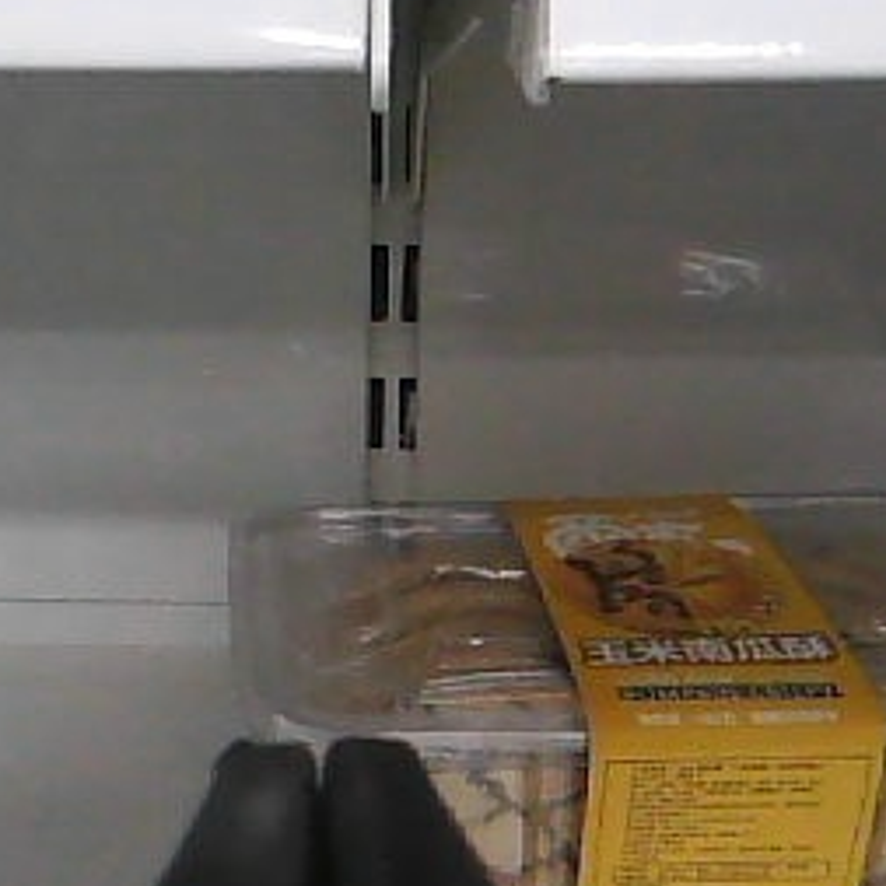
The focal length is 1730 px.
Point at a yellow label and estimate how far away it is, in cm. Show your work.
Position in the image: (702, 740)
Edges: (589, 749), (884, 711)
Apparent size = √((884 − 589)² + (749 − 711)²) = 297 px
Real size ≈ 7.3 cm
Depth = focal length × real size / apparent size = 1730 × 7.3 / 297 = 42.5 cm
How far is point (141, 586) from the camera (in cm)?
65.0
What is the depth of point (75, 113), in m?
0.591
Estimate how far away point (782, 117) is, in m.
0.575
